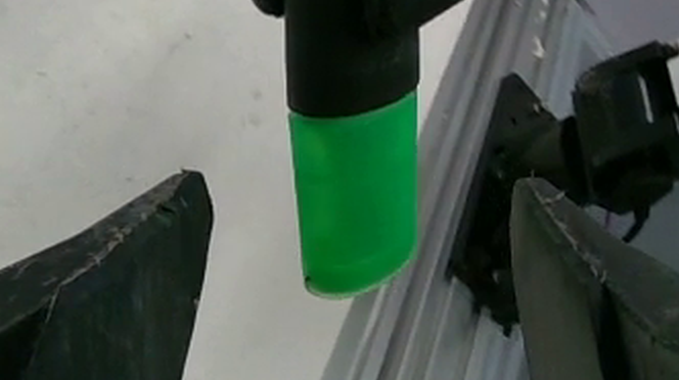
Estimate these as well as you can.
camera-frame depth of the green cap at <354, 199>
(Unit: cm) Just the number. 12.5
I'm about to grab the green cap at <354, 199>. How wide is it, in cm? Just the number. 1.9
